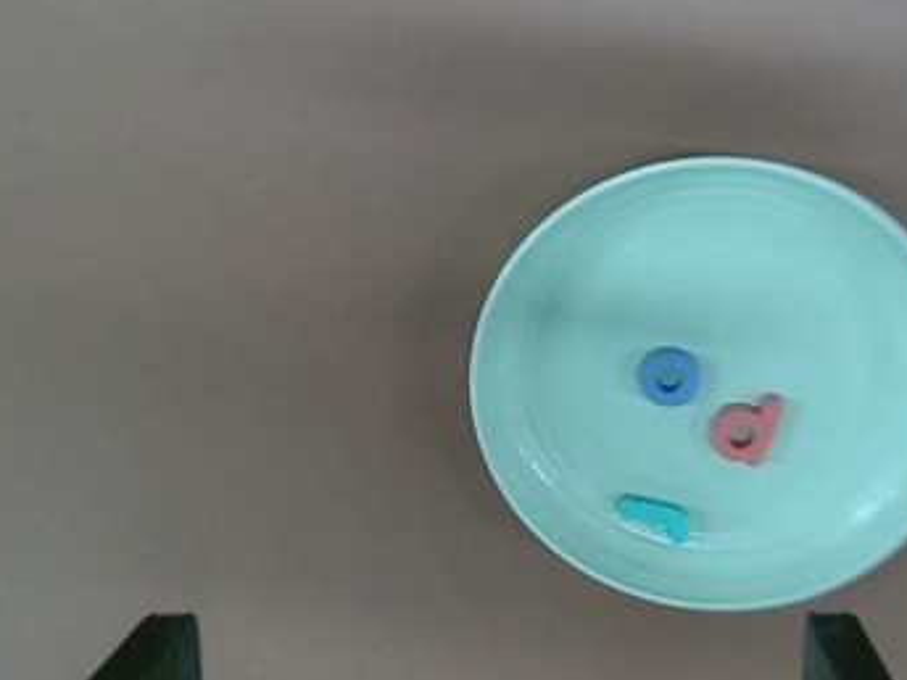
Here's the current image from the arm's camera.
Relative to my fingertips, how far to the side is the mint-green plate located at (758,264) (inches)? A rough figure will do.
right by 3 inches
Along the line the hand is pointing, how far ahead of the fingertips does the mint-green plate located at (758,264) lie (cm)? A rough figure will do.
25 centimeters
